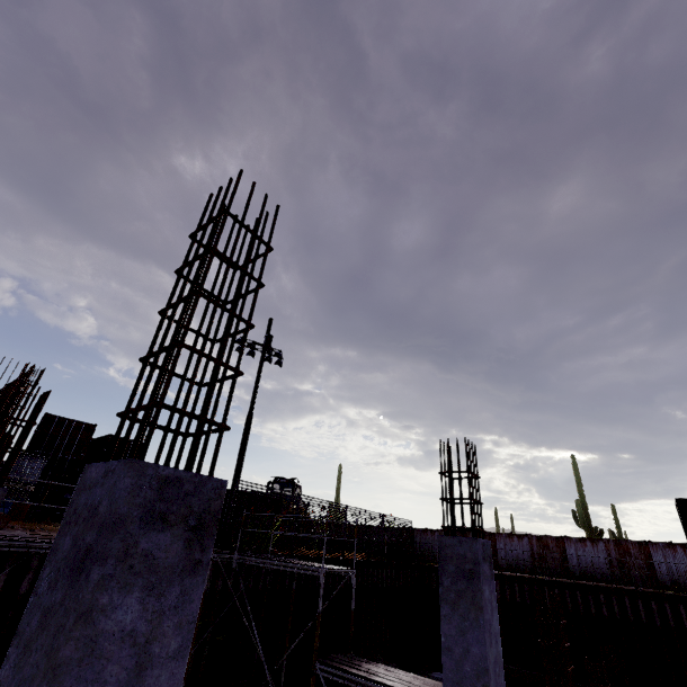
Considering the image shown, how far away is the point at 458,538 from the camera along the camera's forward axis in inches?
209

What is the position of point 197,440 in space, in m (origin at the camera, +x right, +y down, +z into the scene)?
(-0.90, 0.59, 2.19)

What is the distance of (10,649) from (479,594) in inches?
198

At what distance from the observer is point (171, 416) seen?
8.35 ft

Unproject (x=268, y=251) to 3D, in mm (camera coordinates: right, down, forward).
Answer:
(-662, -809, 3140)

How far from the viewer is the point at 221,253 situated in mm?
2660

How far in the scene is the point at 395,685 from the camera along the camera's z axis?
788cm

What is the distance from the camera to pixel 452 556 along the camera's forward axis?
17.3 ft

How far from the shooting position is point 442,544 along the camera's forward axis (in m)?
5.42

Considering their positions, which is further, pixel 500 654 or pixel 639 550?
pixel 639 550

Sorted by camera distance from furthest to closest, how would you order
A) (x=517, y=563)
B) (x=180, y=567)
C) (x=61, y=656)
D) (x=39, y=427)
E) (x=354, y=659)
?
(x=517, y=563) > (x=39, y=427) > (x=354, y=659) > (x=180, y=567) > (x=61, y=656)

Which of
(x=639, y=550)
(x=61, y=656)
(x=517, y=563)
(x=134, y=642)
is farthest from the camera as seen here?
(x=517, y=563)

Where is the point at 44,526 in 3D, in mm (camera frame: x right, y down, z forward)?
(-11525, 7002, 13618)

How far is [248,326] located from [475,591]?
4824mm

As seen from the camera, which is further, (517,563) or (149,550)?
(517,563)

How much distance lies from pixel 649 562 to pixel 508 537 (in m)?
7.05

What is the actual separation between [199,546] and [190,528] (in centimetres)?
12

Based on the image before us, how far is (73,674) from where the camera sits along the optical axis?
1449 mm

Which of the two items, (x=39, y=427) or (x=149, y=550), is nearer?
(x=149, y=550)

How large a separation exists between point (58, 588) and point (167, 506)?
56 cm

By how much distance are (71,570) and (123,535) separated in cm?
29

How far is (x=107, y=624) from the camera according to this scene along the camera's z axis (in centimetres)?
157

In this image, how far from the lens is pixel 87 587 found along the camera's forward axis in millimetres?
1549
